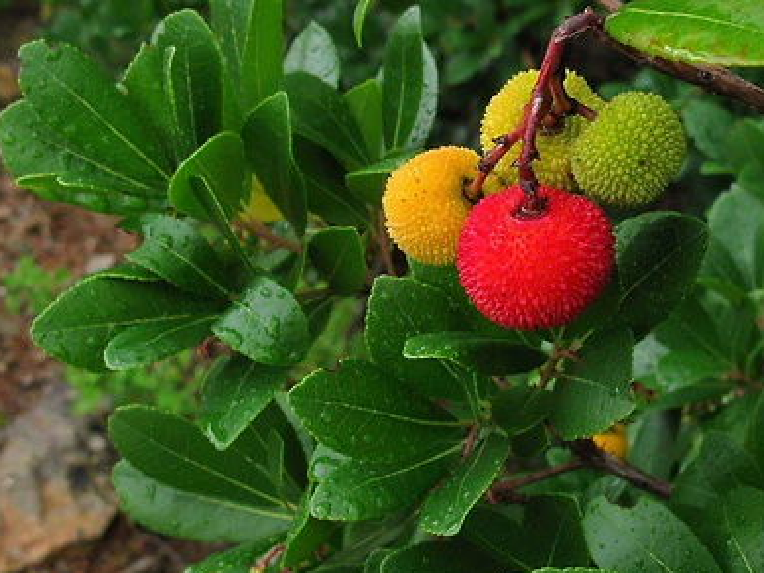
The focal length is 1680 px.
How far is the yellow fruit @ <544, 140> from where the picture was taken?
258 millimeters, roughly.
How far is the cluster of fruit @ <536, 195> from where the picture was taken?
243 millimeters, roughly.
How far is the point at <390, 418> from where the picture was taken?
262 millimeters, roughly.
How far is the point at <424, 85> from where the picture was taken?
310 millimeters, roughly.
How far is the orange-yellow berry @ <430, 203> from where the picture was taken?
259 millimeters, roughly.
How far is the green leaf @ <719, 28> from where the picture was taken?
216 millimeters, roughly.
